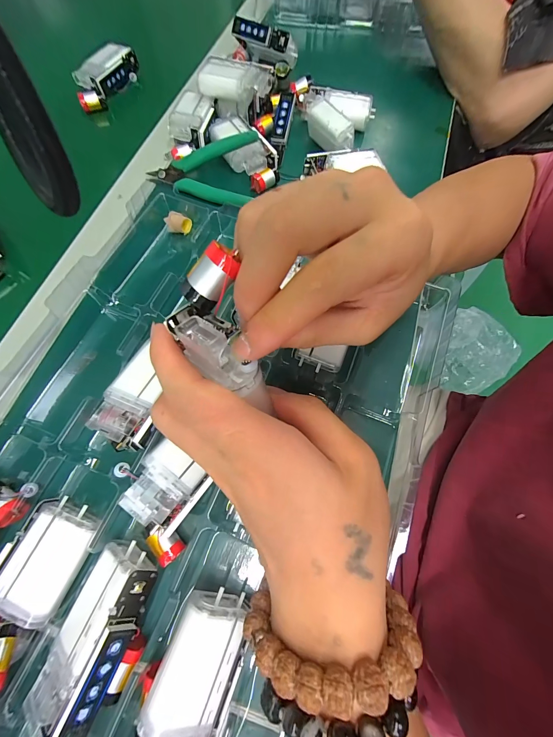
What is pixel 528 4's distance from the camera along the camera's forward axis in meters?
0.288

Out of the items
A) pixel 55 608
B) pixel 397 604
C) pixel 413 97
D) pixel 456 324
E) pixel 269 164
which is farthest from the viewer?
pixel 456 324

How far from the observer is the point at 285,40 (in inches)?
14.24

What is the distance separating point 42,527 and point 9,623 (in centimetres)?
4.7

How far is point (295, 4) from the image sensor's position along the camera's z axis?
17.58 inches

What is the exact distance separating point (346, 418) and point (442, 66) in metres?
0.485

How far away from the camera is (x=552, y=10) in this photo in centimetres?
27.8

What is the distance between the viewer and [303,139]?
33.9 centimetres

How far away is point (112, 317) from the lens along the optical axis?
0.249 m

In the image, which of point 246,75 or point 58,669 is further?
point 246,75

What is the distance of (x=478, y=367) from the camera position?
98.1 centimetres

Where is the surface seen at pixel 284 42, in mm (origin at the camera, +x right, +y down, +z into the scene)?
(10, -412, 363)

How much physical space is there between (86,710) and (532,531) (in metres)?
0.293

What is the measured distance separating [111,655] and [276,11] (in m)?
0.766

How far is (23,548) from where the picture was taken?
17.4 cm

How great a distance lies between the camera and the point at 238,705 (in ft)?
0.551

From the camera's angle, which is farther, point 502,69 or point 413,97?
point 413,97

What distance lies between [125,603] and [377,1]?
743 millimetres

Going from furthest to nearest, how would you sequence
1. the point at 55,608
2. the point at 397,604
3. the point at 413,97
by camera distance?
1. the point at 413,97
2. the point at 55,608
3. the point at 397,604

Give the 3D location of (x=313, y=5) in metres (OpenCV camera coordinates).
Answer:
(0.057, -0.560, 0.444)

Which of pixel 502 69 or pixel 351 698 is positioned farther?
pixel 502 69

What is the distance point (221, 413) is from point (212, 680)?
0.496 ft

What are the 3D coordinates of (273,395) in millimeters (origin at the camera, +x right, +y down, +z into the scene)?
(-2, 15, 153)
